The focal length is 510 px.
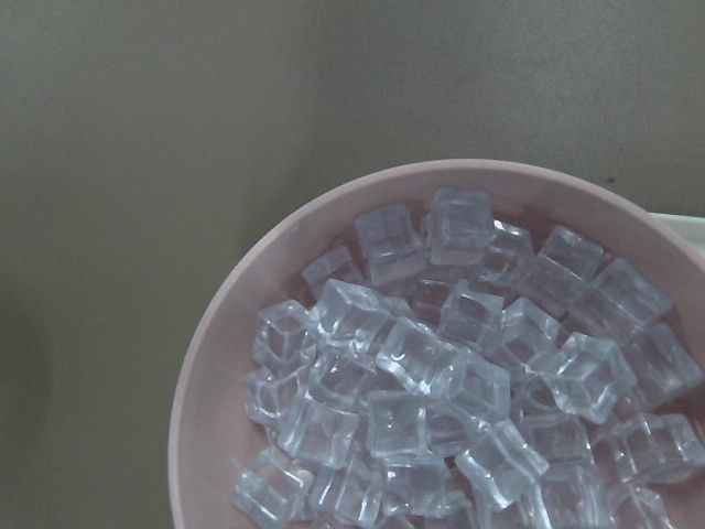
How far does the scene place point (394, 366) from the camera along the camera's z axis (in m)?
0.203

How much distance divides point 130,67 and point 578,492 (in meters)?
0.332

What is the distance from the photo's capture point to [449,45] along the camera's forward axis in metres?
0.282

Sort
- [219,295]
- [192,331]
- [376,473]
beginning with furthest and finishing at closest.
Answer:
[192,331] > [376,473] > [219,295]

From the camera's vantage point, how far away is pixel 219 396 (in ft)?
0.664

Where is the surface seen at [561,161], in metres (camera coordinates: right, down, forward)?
(0.108, -0.053, 0.266)

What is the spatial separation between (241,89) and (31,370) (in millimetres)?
214

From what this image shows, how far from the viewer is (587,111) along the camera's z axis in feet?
0.871

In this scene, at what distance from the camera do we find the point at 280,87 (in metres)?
0.298

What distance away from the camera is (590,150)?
0.263 meters

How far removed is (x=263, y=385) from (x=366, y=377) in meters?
0.044

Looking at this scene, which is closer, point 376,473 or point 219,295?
point 219,295

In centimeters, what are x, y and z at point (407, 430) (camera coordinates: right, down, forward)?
(2.1, 6.7, 20.2)

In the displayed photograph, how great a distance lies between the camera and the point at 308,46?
297 millimetres

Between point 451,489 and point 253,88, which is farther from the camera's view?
point 253,88

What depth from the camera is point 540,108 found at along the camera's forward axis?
10.63 inches

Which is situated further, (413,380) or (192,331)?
(192,331)

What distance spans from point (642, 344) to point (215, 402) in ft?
0.531

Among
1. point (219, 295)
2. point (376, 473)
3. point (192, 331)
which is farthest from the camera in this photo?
point (192, 331)

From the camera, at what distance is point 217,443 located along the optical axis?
0.661 ft

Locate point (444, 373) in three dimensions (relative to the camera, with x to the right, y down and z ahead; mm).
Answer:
(36, 44, 201)

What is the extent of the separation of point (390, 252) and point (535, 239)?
5.6 centimetres

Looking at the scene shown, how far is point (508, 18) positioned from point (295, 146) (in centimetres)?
13.6
